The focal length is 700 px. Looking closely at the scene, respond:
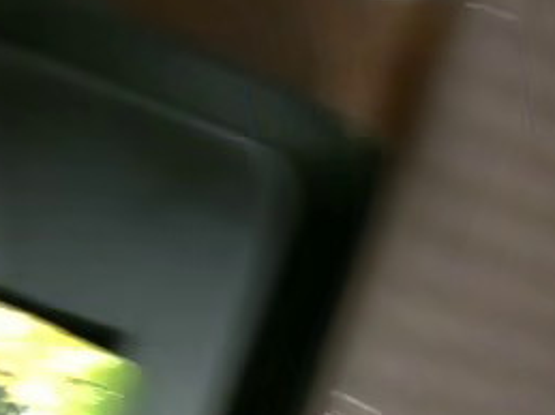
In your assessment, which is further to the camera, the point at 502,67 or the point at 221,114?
the point at 502,67

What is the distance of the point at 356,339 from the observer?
218 millimetres

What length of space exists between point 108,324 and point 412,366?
0.326ft

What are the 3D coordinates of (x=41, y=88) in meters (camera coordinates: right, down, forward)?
(-0.062, -0.031, 0.183)

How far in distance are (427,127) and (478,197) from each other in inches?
1.18

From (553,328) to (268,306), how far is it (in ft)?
0.35

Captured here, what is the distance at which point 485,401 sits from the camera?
236mm

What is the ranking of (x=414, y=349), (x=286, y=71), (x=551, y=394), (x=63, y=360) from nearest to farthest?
1. (x=63, y=360)
2. (x=286, y=71)
3. (x=414, y=349)
4. (x=551, y=394)

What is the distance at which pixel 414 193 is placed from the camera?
222mm

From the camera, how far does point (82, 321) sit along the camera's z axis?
189 millimetres

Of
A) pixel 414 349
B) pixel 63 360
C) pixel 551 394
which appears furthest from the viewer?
pixel 551 394

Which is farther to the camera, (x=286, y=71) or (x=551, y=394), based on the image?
(x=551, y=394)

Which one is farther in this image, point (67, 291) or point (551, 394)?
point (551, 394)

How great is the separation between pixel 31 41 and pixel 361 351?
0.434 feet

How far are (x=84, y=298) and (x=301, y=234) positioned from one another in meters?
0.07

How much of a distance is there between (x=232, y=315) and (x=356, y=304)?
0.133ft

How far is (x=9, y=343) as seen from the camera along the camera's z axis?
7.03 inches

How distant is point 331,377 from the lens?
21.6cm

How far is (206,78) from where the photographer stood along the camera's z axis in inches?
7.78

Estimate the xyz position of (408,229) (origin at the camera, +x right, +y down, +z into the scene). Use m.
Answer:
(0.041, 0.007, 0.222)

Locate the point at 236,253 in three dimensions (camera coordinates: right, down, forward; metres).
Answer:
(-0.012, 0.014, 0.203)

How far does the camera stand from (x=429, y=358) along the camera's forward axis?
228 mm

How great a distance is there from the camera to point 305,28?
0.678ft
